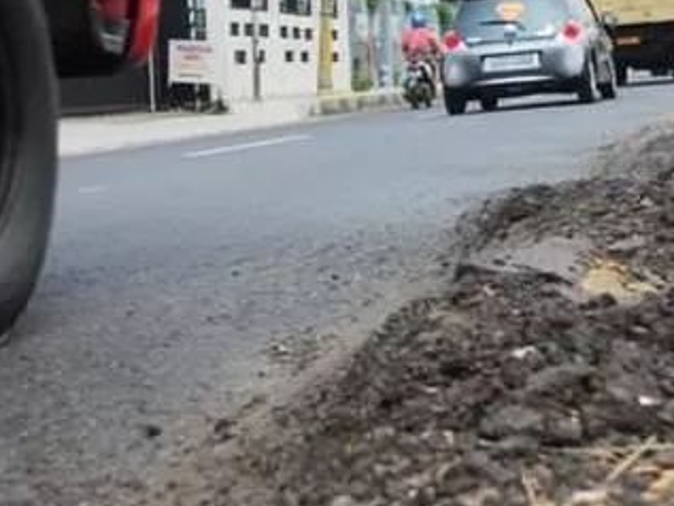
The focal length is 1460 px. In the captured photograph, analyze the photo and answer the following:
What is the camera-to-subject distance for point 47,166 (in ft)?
13.9

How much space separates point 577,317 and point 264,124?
17453 millimetres

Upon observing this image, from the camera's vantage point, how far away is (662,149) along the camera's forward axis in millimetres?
8916

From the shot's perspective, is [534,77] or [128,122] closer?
[534,77]

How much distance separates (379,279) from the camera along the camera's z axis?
4.97 m

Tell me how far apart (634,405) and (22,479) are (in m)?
1.17

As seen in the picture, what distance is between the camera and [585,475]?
2.36 meters

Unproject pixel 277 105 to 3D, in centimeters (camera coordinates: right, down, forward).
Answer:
(-107, -265, 2612)

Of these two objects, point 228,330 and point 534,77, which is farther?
point 534,77

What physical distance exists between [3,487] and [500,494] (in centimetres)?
101

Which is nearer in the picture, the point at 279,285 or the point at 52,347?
the point at 52,347

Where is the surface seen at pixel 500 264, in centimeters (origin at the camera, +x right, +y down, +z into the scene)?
(49, 3, 441)

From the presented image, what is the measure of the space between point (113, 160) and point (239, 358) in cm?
919

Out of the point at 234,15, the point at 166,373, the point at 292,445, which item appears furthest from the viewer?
the point at 234,15

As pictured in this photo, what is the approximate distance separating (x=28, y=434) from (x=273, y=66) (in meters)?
26.8

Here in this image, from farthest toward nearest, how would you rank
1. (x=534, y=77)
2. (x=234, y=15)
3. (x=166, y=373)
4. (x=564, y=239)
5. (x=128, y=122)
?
(x=234, y=15) > (x=128, y=122) > (x=534, y=77) > (x=564, y=239) > (x=166, y=373)

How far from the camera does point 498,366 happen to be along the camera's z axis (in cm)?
295

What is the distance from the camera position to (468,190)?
25.2ft

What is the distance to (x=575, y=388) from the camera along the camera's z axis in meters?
2.70

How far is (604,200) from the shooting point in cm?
584

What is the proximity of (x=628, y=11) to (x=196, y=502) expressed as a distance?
82.3ft

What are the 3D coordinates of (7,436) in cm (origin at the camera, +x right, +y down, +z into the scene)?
(-70, 39, 312)

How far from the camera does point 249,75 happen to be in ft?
91.2
